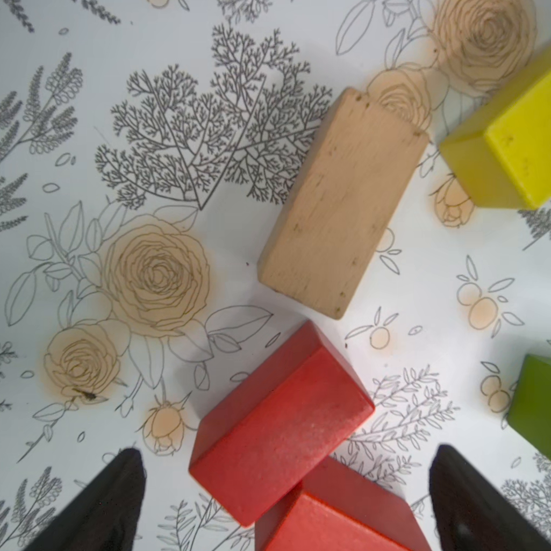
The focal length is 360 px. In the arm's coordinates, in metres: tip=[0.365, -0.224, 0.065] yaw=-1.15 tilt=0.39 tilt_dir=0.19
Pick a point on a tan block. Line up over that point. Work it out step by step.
Tan block: at (367, 147)
Where the gripper would land: (275, 417)
Gap right in the image ≈ 0.027 m
Gap up in the image ≈ 0.080 m
Image right, in the arm's axes = (cos(yaw), sin(yaw)) = (cos(-1.15), sin(-1.15)) = (0.408, -0.913)
Image up, in the arm's axes = (-sin(yaw), cos(yaw)) = (0.913, 0.408)
Move = gap right × image right + gap up × image up = 0.027 × (0.408, -0.913) + 0.080 × (0.913, 0.408) = (0.084, 0.008) m
Goal = tip + move = (0.365, -0.224) + (0.084, 0.008) = (0.449, -0.216) m
Length of the move = √(0.084² + 0.008²) = 0.084 m
Already lined up (within 0.02 m)? 0.084 ≥ 0.02, so no
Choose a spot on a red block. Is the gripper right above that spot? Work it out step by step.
Red block: at (299, 405)
Where the gripper would land: (275, 417)
Gap right in the image ≈ 0.007 m
Gap up in the image ≈ 0.004 m
Image right, in the arm's axes = (cos(yaw), sin(yaw)) = (cos(-1.15), sin(-1.15)) = (0.408, -0.913)
Image up, in the arm's axes = (-sin(yaw), cos(yaw)) = (0.913, 0.408)
Move = gap right × image right + gap up × image up = 0.007 × (0.408, -0.913) + 0.004 × (0.913, 0.408) = (0.007, -0.005) m
Goal = tip + move = (0.365, -0.224) + (0.007, -0.005) = (0.372, -0.229) m
Length of the move = √(0.007² + (-0.005)²) = 0.009 m
Lined up (within 0.02 m)? 0.009 < 0.02, so yes
